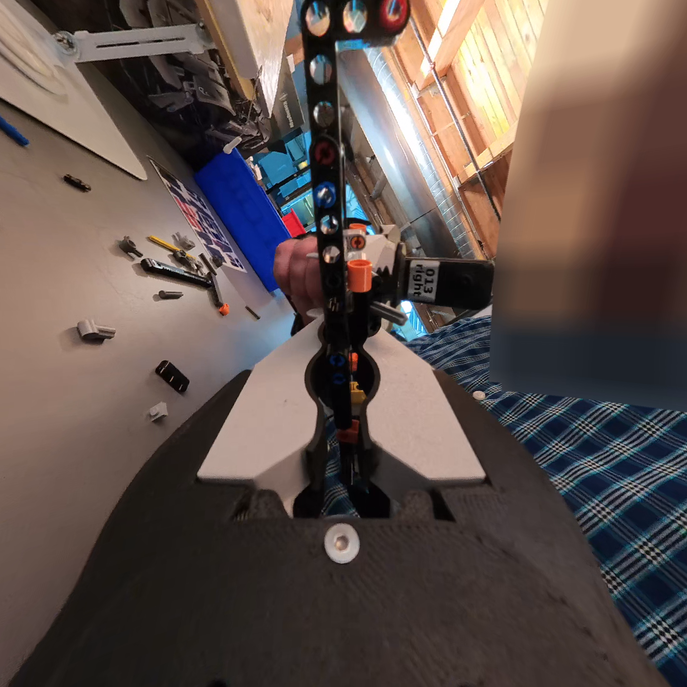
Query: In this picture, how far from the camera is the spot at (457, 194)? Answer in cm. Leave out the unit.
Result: 380.5
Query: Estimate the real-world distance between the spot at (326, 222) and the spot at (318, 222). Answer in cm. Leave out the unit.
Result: 0.2
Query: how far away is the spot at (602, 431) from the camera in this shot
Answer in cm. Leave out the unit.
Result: 19.0
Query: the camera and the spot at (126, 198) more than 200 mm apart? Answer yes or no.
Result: Yes.
